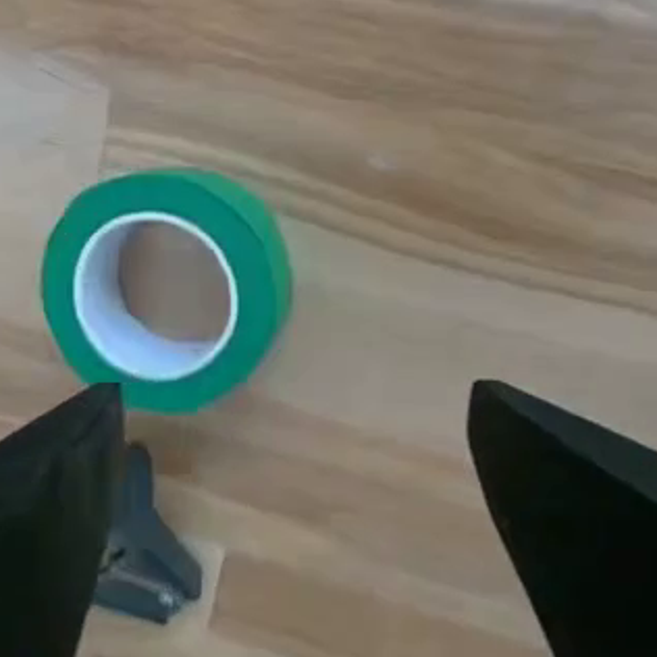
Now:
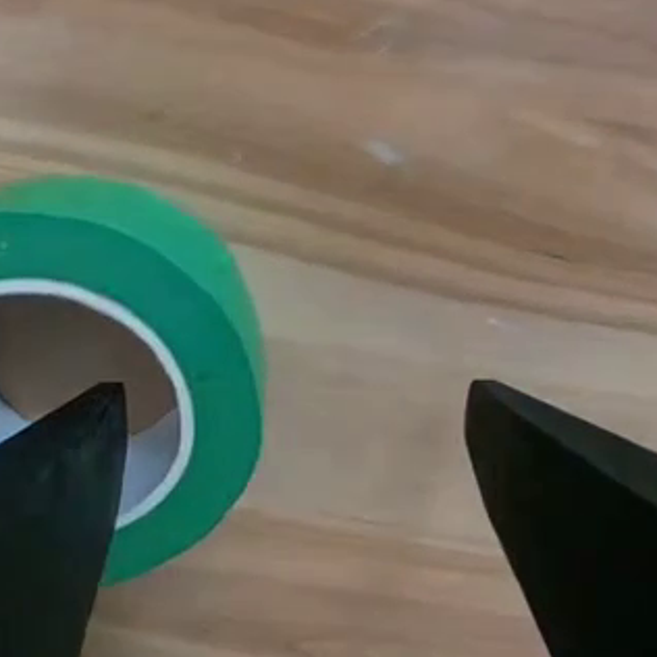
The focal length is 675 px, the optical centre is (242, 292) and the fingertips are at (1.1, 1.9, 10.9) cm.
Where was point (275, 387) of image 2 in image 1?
[299, 312]
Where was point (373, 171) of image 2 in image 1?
[374, 175]
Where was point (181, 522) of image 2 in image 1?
[219, 379]
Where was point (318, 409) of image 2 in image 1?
[327, 325]
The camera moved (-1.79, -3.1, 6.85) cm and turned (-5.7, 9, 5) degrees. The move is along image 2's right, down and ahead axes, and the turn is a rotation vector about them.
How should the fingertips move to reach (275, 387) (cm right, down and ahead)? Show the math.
Same point in image 1: (299, 312)
Lens distortion: small
With the camera's turn undone = (299, 312) rotated by (5.7, -9, -5) degrees = (191, 244)
Shift in y = 244 − 387 = -143 px
Pixels from centre = 244 − 292 = -48 px
Depth = (focal length × move down − pixels from centre × move ahead) / shift = (675 × (-3.1) − (-48) × 6.85) / (-143) = (-2092.5 − (-328.8)) / (-143) = -1763.7 / (-143) = 12.3 cm
Right of the camera = (x − centre x) × depth / focal length = (275 − 242) × 12.3 / 675 = 0.6 cm
Down from the camera = (y − centre y) × depth / focal length = (387 − 292) × 12.3 / 675 = 1.7 cm
Offset = (right, down, depth) − fingertips = (0.6, 1.7, 12.3) − (1.1, 1.9, 10.9) = (-0.5, -0.2, 1.4) cm
Between the fingers? maybe
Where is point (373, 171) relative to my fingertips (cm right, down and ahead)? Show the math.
Same point in image 1: (374, 175)
Lens distortion: small
With the camera's turn undone = (374, 175) rotated by (5.7, -9, -5) degrees = (255, 100)
Shift in x = 255 − 373 = -118 px
Pixels from centre = 255 − 242 = 13 px
Depth = (focal length × move right − pixels from centre × move ahead) / shift = (675 × (-1.79) − 13 × 6.85) / (-118) = (-1208.25 − 89.05) / (-118) = -1297.3 / (-118) = 11.0 cm
Right of the camera = (x − centre x) × depth / focal length = (373 − 242) × 11.0 / 675 = 2.1 cm
Down from the camera = (y − centre y) × depth / focal length = (171 − 292) × 11.0 / 675 = -2.0 cm
Offset = (right, down, depth) − fingertips = (2.1, -2.0, 11.0) − (1.1, 1.9, 10.9) = (1.0, -3.9, 0.1) cm
Between the fingers? no
